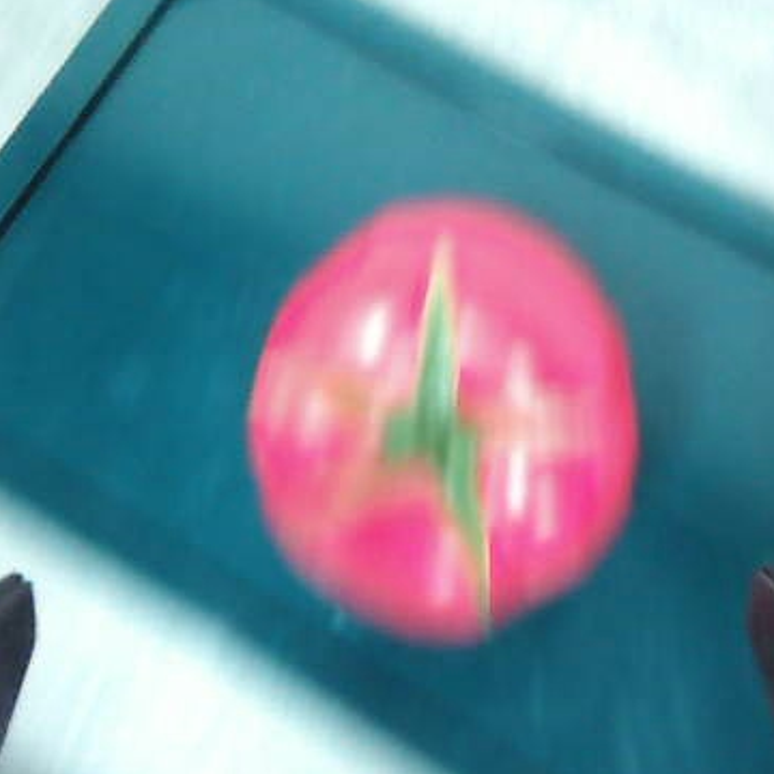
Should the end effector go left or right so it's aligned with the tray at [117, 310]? Measured against the claw, the tray at [117, 310] lies left.
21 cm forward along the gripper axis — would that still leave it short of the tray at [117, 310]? No
